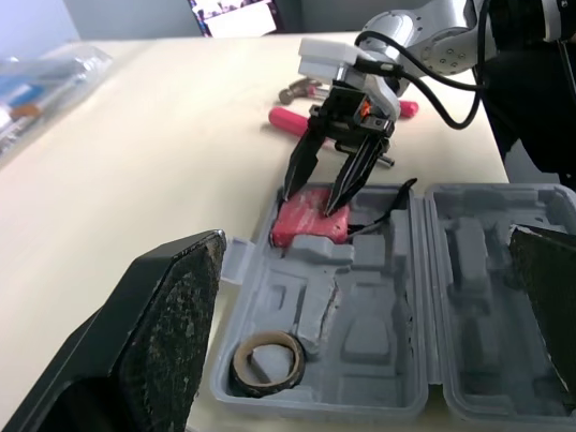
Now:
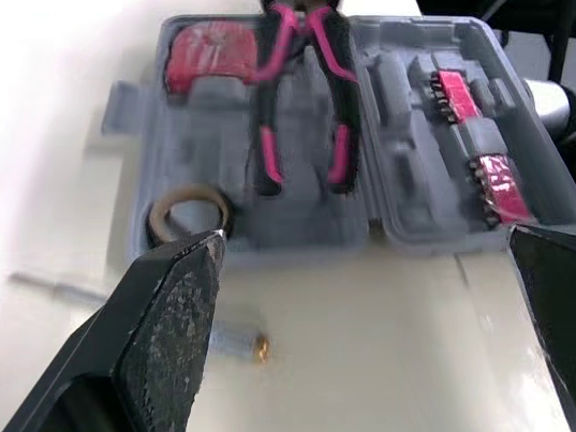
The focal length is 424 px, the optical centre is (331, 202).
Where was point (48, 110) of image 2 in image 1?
hidden
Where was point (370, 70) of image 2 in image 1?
[448, 233]
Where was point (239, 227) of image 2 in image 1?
[308, 376]
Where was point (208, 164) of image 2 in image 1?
[291, 313]
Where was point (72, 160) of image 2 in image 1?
hidden
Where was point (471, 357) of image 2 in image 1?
out of view
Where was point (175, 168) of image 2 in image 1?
[264, 314]
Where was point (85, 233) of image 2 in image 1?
hidden
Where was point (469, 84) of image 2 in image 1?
hidden
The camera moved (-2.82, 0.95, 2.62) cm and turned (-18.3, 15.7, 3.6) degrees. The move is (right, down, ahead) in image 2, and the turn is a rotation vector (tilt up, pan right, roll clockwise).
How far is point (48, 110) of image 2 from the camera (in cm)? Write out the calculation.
Match in image 1: hidden, so can't triangulate
Depth by eye ≈ 25.5 cm
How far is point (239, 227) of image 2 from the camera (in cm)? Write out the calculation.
Match in image 1: (308, 376)
Lens distortion: small
Without the rotation = (308, 376) rotated by (18.3, -15.7, -3.6) degrees = (199, 240)
Disparity in x = 199 - 239 = -40 px
Pixels from centre = 199 - 331 = -132 px
Depth = (focal length × move right - pixels from centre × move ahead) / disparity = (424 × (-2.82) - (-132) × 2.62) / (-40) = (-1195.68 - (-345.84)) / (-40) = -849.84 / (-40) = 21.2 cm
